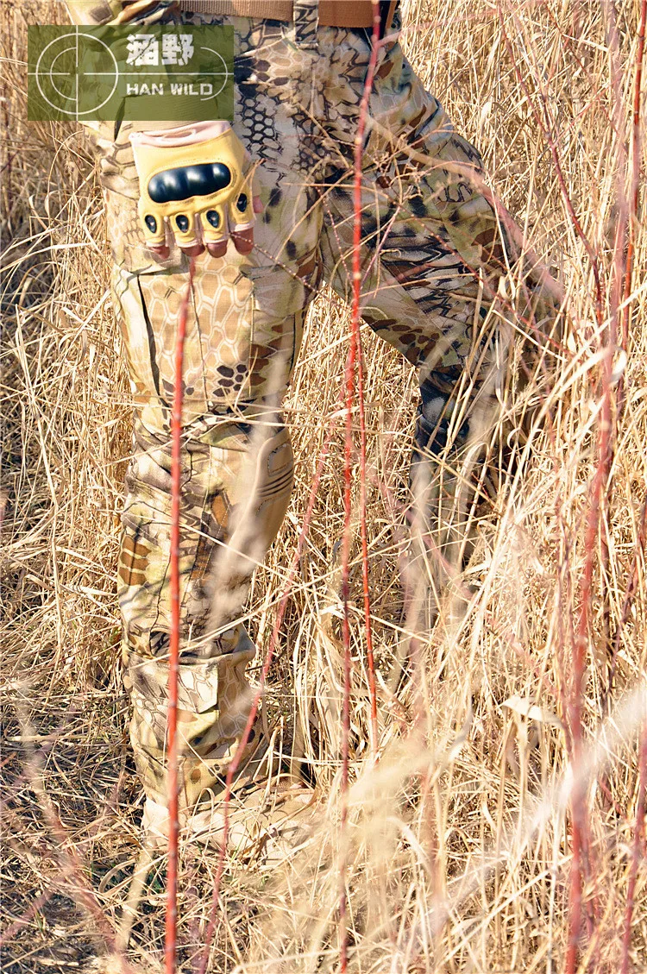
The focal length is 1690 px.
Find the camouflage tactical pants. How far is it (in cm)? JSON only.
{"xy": [261, 348], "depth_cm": 202.8}
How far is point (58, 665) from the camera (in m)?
2.661
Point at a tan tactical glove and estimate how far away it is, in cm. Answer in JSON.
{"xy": [195, 188], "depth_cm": 185.7}
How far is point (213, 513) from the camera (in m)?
2.105
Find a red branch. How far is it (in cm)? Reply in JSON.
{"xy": [346, 470], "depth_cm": 176.6}
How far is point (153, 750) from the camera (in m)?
2.249
